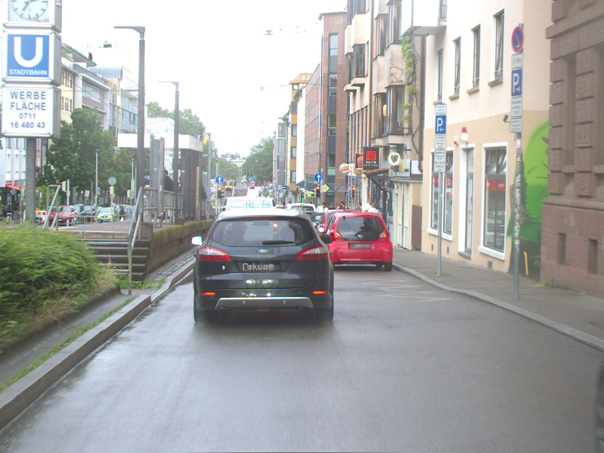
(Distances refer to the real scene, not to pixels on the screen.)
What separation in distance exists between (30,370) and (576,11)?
49.7 ft

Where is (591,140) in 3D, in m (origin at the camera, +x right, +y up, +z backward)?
(4.90, 1.45, -21.92)

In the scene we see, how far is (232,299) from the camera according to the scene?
15515mm

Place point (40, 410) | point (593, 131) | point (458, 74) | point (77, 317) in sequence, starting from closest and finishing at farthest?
point (40, 410) < point (77, 317) < point (593, 131) < point (458, 74)

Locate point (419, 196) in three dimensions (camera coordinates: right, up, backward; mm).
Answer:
(4304, 1086, -47251)

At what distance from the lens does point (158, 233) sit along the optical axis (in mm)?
25566

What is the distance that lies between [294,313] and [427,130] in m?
30.1

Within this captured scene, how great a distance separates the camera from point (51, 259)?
14.1 meters

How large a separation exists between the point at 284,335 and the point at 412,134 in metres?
33.3

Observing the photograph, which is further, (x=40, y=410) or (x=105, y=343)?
(x=105, y=343)

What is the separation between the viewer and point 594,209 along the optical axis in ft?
70.6

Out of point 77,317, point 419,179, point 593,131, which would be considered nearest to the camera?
point 77,317

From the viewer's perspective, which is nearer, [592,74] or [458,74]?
[592,74]

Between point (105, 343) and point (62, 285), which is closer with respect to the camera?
point (105, 343)

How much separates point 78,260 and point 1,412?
22.8ft

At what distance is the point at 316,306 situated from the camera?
15.6 meters

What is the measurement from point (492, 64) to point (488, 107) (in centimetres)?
119

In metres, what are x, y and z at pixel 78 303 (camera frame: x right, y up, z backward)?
(-2.65, -0.91, -15.29)

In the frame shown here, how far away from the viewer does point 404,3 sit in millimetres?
48232

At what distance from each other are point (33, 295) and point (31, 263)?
1499 mm

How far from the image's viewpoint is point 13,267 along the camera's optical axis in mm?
12282

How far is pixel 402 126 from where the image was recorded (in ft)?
158

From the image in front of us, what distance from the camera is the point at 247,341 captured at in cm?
1485
